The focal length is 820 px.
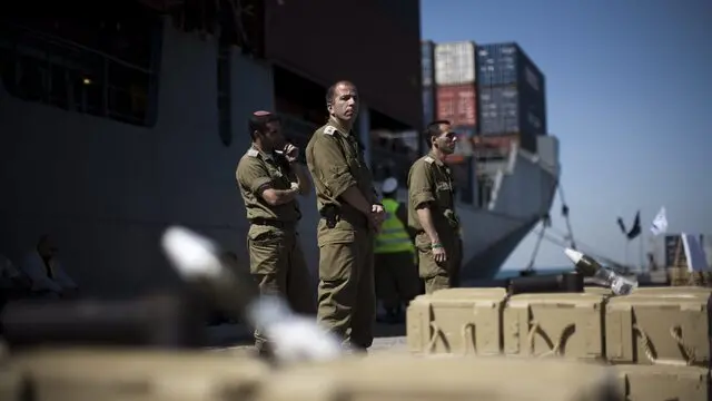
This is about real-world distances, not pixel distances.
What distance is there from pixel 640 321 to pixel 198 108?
903 centimetres

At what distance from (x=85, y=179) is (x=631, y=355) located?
6750 millimetres

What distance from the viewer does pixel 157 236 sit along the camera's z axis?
9.73 m

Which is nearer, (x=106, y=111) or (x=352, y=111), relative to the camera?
(x=352, y=111)

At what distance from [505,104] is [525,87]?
10.0 feet

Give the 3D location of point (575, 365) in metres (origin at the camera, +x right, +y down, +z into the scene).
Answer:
(0.40, 0.30, 1.49)

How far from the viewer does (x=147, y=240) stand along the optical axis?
31.4 feet

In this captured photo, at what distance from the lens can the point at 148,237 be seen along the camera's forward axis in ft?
31.6

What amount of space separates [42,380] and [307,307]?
3150 mm

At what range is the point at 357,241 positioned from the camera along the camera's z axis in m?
4.19

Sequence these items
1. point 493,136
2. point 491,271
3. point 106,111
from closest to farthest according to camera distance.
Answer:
1. point 106,111
2. point 491,271
3. point 493,136

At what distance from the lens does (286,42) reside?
14.6 meters

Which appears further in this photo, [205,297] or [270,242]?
[270,242]

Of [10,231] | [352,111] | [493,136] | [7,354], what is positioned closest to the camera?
[7,354]

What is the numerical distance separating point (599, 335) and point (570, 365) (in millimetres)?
1972

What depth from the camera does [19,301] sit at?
205 centimetres

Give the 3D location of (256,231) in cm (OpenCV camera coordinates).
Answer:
(-56, 17, 464)

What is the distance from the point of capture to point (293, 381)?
1.44m

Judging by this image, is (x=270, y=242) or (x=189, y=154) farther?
(x=189, y=154)

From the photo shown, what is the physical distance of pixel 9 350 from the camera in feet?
6.02

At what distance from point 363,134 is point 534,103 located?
34.9 metres

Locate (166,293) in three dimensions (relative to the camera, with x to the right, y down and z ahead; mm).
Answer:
(-439, 215, 1903)

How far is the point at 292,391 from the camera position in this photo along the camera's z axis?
4.65 ft
